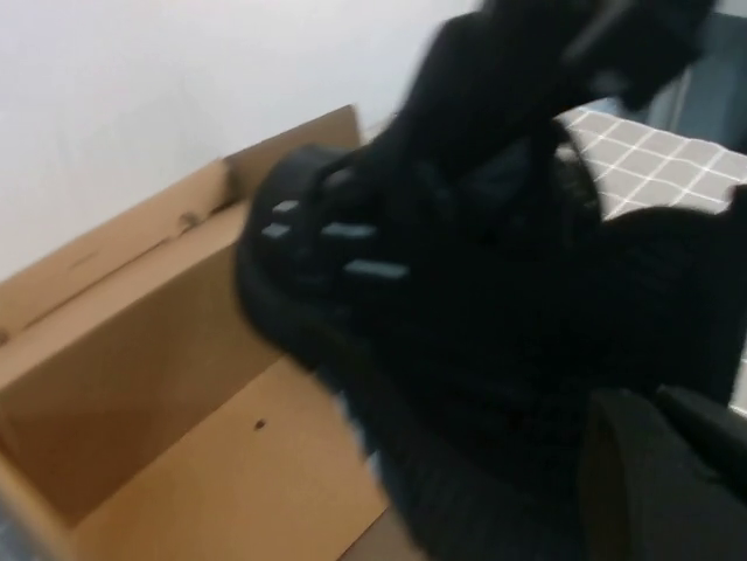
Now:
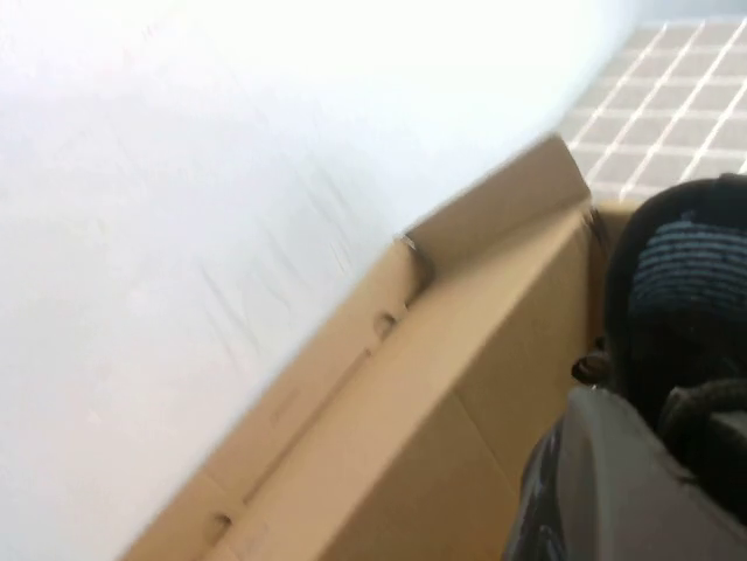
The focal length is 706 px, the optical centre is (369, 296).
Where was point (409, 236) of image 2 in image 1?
[228, 160]
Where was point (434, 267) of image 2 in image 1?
[242, 191]
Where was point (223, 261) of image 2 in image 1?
[65, 123]
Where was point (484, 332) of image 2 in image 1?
hidden
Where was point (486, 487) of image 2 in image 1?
[231, 338]
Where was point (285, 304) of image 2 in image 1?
[107, 179]
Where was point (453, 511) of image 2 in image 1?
[202, 344]
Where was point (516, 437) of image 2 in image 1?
hidden
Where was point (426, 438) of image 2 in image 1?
[198, 281]
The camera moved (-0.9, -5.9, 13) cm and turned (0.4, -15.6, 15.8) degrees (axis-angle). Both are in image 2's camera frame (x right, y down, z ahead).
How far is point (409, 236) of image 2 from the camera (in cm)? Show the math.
Same point in image 1: (228, 160)
Lens distortion: small
With the camera's turn undone = (228, 160) rotated by (-0.4, 15.6, -15.8) degrees = (390, 185)
Disparity in y = 185 - 236 = -51 px
Pixels from centre = 185 - 296 = -111 px
Depth = (focal length * move down - pixels from centre * move ahead) / disparity = (706 * (-5.9) - (-111) * 13) / (-51) = (-4165.4 - (-1443)) / (-51) = -2722.4 / (-51) = 53.4 cm
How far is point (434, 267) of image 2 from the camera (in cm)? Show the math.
Same point in image 1: (242, 191)
Lens distortion: small
With the camera's turn undone = (242, 191) rotated by (-0.4, 15.6, -15.8) degrees = (411, 209)
Disparity in y = 209 - 267 = -58 px
Pixels from centre = 209 - 296 = -87 px
Depth = (focal length * move down - pixels from centre * move ahead) / disparity = (706 * (-5.9) - (-87) * 13) / (-58) = (-4165.4 - (-1131)) / (-58) = -3034.4 / (-58) = 52.3 cm
